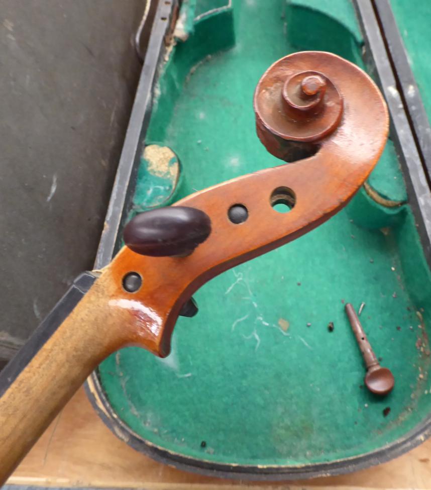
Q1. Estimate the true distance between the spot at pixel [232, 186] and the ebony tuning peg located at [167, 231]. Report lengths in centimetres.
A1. Approximately 4.6 centimetres

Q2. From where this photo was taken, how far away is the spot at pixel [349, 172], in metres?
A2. Approximately 0.176 metres

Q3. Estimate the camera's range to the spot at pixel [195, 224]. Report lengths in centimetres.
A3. Approximately 14.7 centimetres

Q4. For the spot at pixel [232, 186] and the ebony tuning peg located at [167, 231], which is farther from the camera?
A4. The spot at pixel [232, 186]

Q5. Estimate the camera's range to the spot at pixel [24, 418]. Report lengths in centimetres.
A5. Approximately 16.6 centimetres

